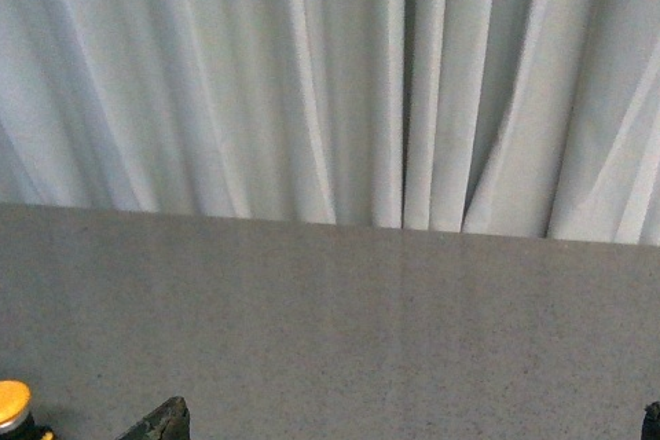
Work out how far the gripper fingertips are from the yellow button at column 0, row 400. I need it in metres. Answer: 0.343
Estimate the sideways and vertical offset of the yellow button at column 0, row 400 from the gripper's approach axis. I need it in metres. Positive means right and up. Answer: (-0.241, -0.159)
